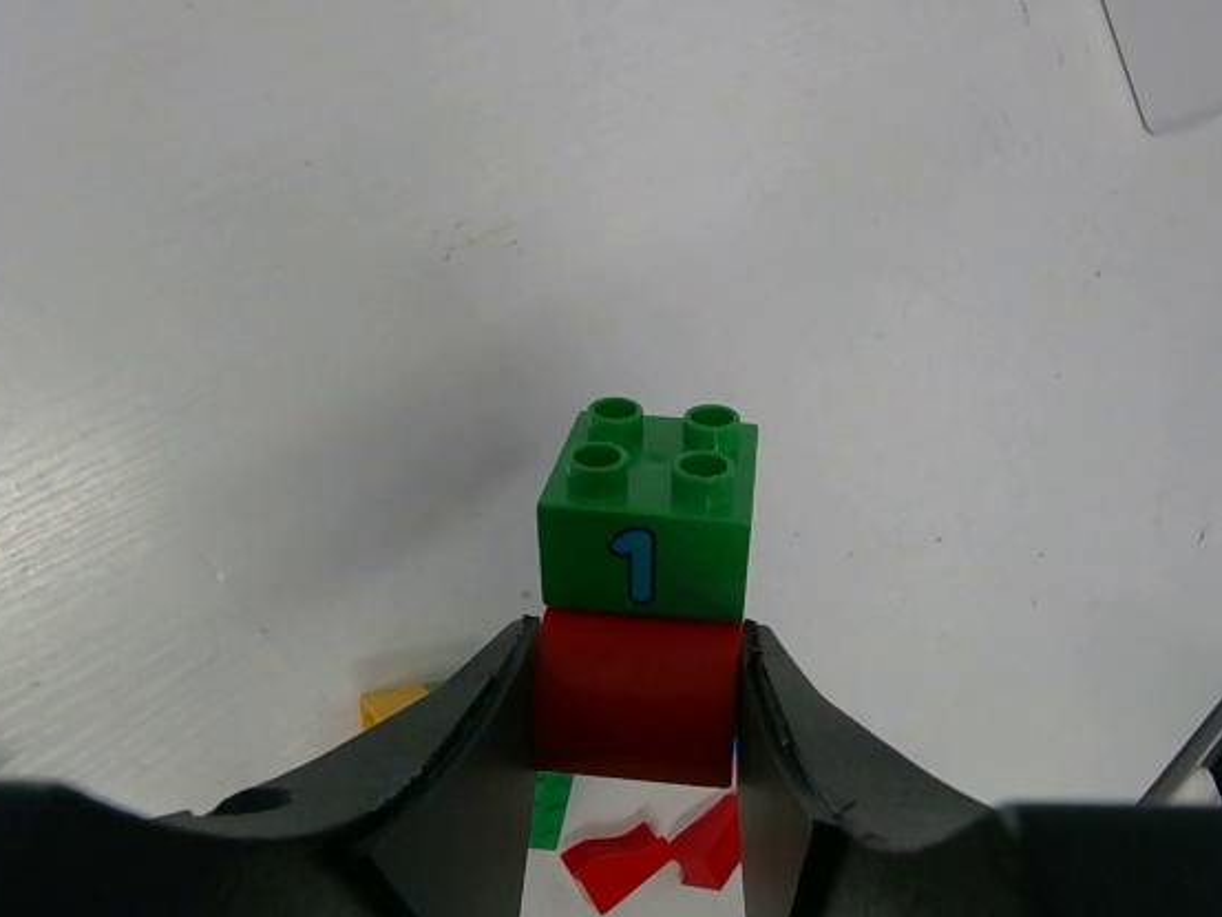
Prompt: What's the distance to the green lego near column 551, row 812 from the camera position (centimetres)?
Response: 28.0 centimetres.

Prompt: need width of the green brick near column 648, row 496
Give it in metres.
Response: 0.030 metres.

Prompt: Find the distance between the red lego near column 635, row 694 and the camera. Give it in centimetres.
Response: 12.9 centimetres.

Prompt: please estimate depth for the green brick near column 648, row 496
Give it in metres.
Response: 0.126 metres.

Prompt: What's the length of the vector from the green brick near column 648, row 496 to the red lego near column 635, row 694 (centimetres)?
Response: 3.0 centimetres.

